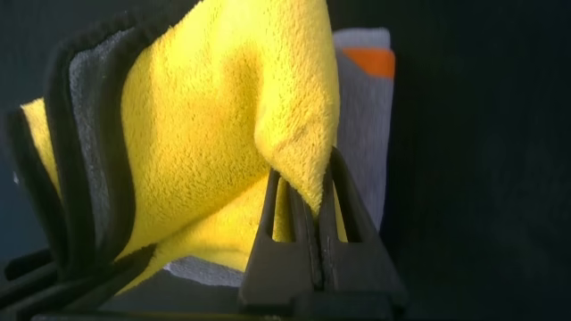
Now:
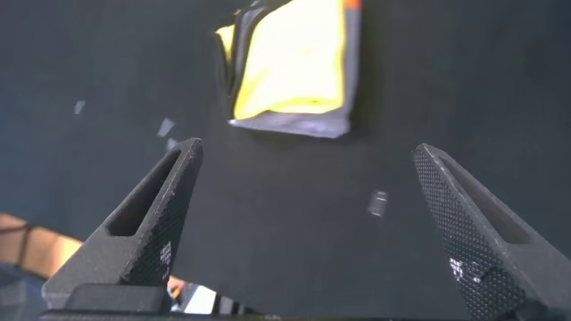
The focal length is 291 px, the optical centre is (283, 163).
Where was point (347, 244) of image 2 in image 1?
out of view
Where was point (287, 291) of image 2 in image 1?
out of view
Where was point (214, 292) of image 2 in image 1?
out of view
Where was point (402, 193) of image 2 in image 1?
out of view
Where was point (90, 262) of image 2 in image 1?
on the gripper
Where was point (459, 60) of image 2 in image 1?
[549, 180]
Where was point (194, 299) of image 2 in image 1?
out of view
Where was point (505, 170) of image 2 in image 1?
out of view
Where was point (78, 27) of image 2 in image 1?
out of view
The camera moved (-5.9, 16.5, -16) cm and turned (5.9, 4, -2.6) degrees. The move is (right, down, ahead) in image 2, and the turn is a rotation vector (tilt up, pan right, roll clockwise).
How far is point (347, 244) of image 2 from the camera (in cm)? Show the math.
Same point in image 1: out of view, so can't triangulate
Depth by eye ≈ 36.3 cm
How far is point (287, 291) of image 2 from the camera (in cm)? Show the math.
Same point in image 1: out of view, so can't triangulate
Depth by eye ≈ 37.4 cm
